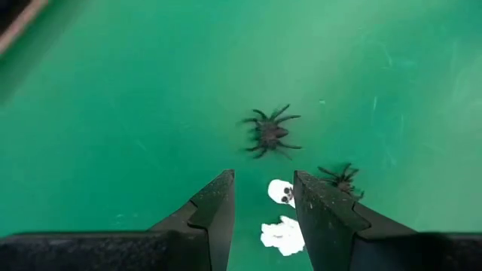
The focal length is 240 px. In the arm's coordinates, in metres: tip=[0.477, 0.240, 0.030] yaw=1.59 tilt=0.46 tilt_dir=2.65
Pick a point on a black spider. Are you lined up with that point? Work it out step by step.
Black spider: pixel (268, 131)
Going straight down, the gripper lands at: (252, 175)
Error right in the image ≈ 0.008 m
Error up in the image ≈ 0.024 m
Image right, in the arm's axes = (cos(yaw), sin(yaw)) = (cos(1.59), sin(1.59)) = (-0.019, 1.000)
Image up, in the arm's axes = (-sin(yaw), cos(yaw)) = (-1.000, -0.019)
Move = error right × image right + error up × image up = 0.008 × (-0.019, 1.000) + 0.024 × (-1.000, -0.019) = (-0.024, 0.008) m
Target = tip + move = (0.477, 0.240) + (-0.024, 0.008) = (0.453, 0.248) m
Distance to move = √((-0.024)² + 0.008²) = 0.025 m
Lined up (within 0.02 m)? 0.025 ≥ 0.02, so no
